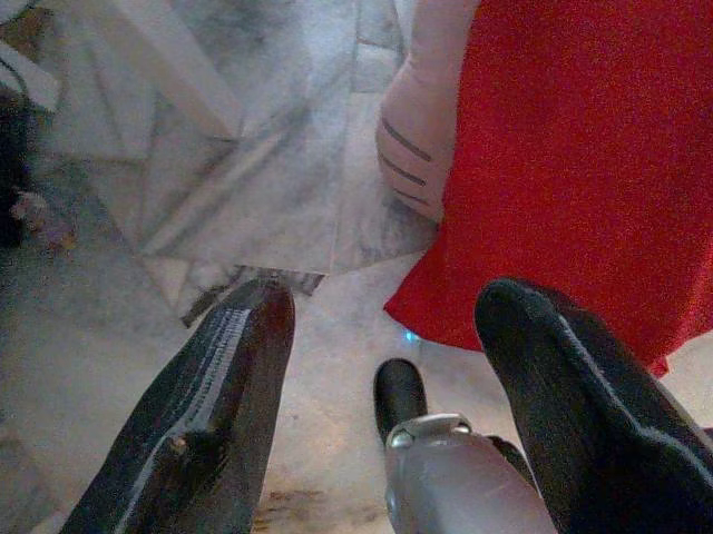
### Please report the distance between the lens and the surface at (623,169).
Somewhere near 30 cm.

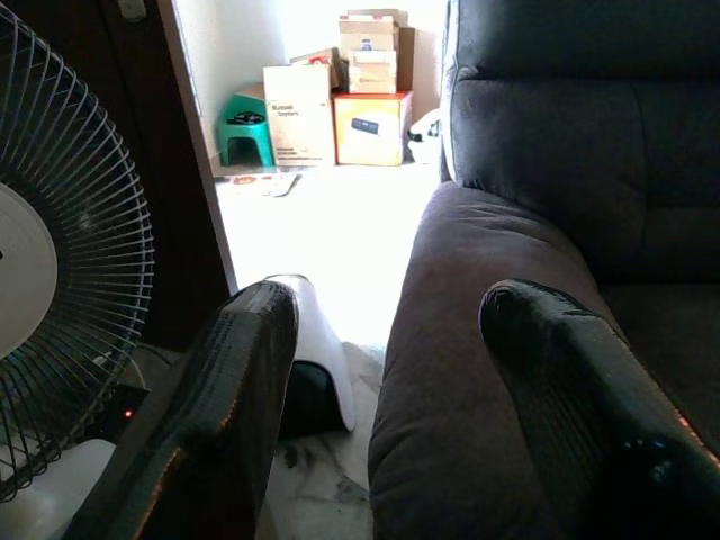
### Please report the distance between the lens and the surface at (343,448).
Somewhere near 100 cm.

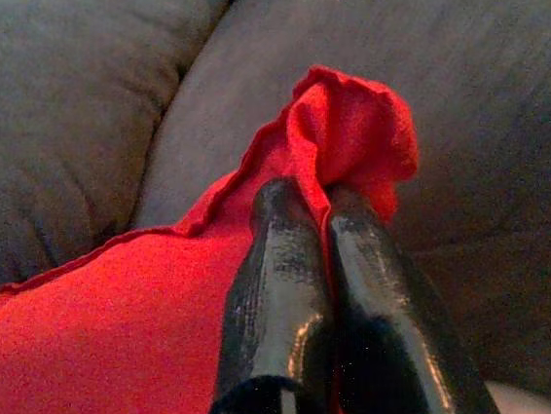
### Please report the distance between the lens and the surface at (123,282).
Somewhere near 12 cm.

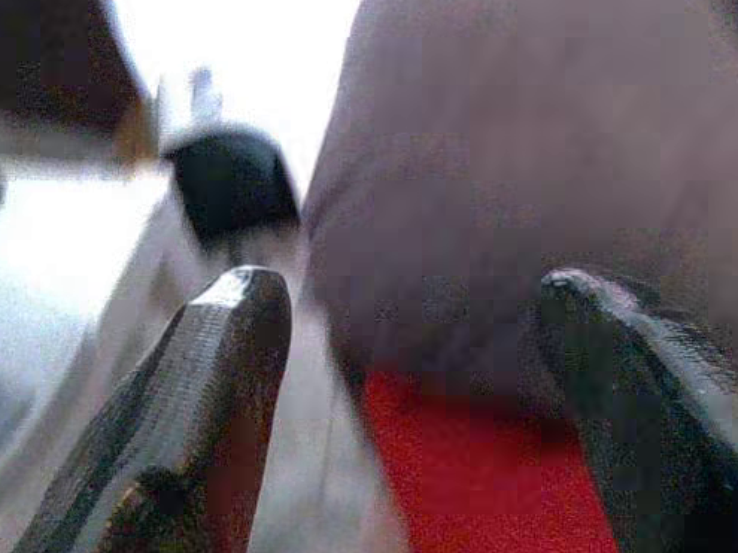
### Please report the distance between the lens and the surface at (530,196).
Somewhere near 23 cm.

